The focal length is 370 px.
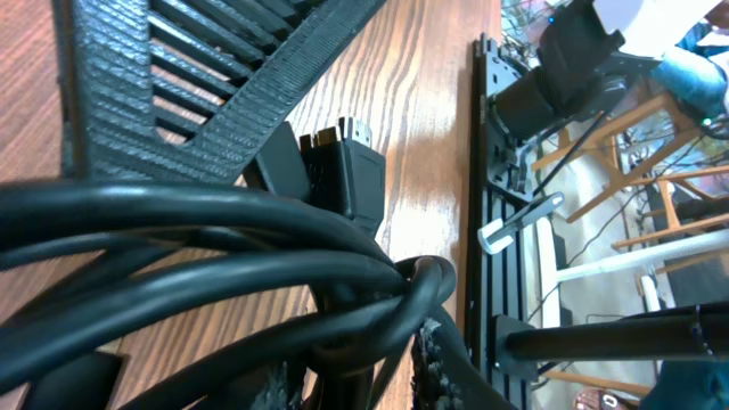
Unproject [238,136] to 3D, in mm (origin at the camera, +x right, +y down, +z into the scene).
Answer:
(-22, -12, 64)

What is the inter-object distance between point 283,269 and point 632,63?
34.5 cm

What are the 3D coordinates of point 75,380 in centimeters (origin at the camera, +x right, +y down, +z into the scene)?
(-14.2, 8.6, 18.0)

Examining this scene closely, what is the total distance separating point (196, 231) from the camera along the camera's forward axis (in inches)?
2.43

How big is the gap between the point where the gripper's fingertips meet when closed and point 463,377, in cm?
3.6

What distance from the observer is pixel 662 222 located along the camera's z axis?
2555 mm

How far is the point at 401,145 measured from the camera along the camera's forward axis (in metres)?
0.355

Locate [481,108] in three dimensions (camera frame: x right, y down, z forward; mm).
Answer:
(129, -108, 409)

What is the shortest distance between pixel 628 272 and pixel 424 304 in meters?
2.978

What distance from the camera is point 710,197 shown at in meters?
2.424

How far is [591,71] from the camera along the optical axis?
0.967ft

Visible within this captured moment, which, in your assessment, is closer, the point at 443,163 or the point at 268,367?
the point at 268,367

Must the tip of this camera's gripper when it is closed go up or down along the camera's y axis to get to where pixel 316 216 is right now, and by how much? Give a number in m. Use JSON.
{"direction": "up", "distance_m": 0.032}

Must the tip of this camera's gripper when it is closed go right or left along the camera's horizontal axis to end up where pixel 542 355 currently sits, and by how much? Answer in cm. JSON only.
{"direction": "right", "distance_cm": 13.7}

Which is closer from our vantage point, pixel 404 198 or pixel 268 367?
pixel 268 367

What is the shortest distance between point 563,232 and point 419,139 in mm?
2138

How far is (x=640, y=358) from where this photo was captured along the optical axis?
220mm

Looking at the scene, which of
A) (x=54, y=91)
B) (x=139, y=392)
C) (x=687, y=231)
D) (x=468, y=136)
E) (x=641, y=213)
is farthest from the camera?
(x=641, y=213)

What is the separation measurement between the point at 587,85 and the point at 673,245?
2.397m

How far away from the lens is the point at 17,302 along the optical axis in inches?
7.03

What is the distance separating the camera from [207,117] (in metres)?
0.063

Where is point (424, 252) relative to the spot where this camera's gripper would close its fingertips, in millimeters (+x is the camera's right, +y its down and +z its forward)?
(53, 7, 228)

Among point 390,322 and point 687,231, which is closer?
point 390,322

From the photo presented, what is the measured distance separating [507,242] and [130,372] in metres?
0.306

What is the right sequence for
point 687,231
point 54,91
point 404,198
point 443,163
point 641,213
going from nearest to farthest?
point 54,91, point 404,198, point 443,163, point 687,231, point 641,213

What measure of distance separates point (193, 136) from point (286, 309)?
20.3 cm

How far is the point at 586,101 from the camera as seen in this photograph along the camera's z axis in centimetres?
32.1
